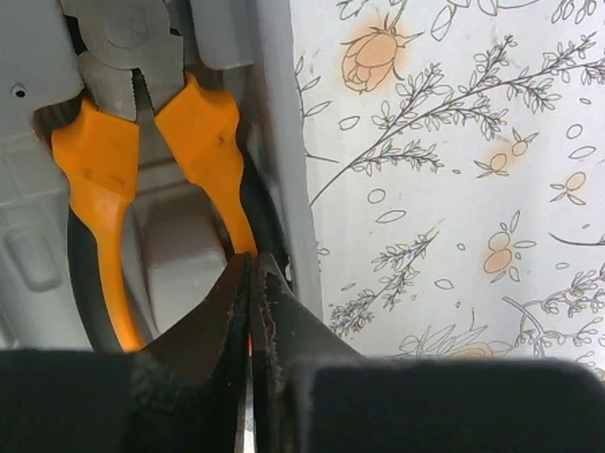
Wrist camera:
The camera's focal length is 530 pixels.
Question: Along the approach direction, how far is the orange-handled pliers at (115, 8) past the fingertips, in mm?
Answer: Roughly 23 mm ahead of the tips.

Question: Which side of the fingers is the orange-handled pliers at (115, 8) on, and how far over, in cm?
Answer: Roughly 2.9 cm to the left for the orange-handled pliers at (115, 8).

